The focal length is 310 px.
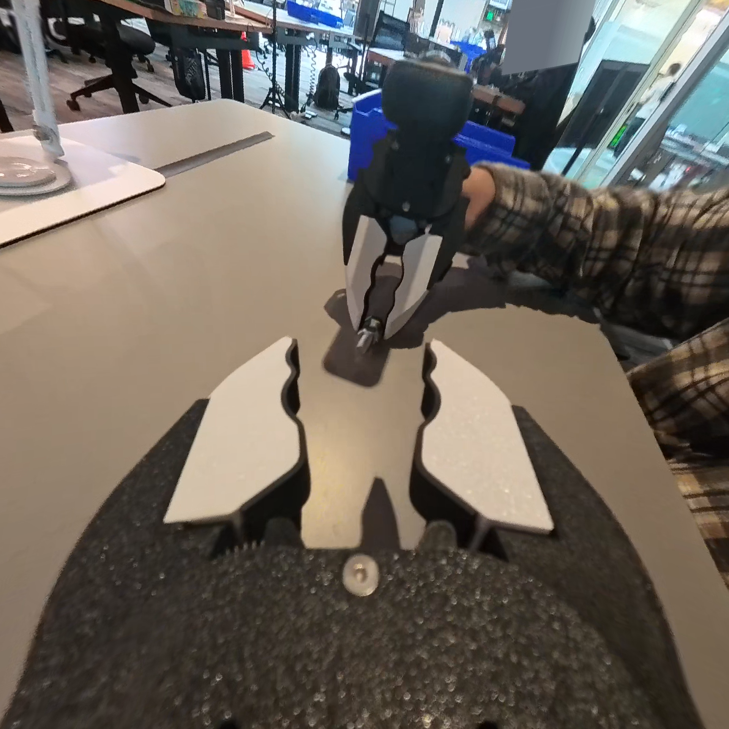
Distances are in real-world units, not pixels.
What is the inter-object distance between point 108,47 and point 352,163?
2317 millimetres

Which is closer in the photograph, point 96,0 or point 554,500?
point 554,500

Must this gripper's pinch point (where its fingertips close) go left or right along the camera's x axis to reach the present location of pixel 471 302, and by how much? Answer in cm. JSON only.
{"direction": "right", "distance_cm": 12.5}

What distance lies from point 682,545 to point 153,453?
0.319 m

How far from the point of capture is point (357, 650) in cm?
4.2

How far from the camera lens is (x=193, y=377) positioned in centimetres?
20.6

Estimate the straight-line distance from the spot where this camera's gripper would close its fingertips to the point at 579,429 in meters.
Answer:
0.227

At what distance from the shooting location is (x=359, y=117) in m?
0.457

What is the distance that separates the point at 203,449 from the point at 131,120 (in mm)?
649

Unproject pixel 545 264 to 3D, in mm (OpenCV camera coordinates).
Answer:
(201, -111, 341)

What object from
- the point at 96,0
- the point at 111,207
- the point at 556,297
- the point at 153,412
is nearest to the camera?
the point at 153,412

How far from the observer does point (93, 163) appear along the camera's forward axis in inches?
13.90

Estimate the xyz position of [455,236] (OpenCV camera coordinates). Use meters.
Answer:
(0.070, -0.099, 0.236)

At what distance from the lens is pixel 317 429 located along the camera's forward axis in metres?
0.203

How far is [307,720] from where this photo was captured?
36 mm

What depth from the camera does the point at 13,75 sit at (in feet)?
7.879

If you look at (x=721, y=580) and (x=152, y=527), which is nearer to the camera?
(x=152, y=527)

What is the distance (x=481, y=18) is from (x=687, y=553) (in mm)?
6083

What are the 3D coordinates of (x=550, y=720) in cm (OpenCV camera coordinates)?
(2.2, 4.3, 3.7)

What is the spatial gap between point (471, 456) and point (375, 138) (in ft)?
1.785

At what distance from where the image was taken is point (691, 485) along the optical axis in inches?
9.82

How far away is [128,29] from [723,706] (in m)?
3.579

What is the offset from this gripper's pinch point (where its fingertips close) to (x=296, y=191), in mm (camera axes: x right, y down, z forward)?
(-98, -242, 301)

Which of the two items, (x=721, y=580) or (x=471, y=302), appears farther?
(x=471, y=302)

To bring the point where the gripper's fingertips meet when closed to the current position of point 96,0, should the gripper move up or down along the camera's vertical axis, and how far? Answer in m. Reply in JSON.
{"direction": "up", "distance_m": 1.803}

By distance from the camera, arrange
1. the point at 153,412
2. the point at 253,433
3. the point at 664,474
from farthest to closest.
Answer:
the point at 664,474, the point at 153,412, the point at 253,433

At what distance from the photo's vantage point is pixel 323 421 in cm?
20.8
